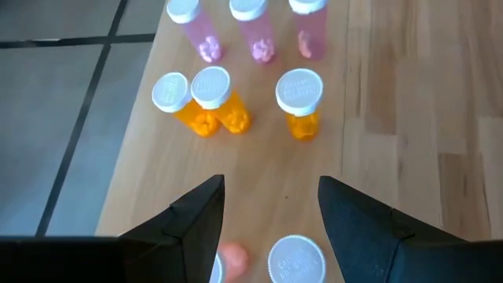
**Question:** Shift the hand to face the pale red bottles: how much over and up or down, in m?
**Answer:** 0.010 to the right / 0.034 down

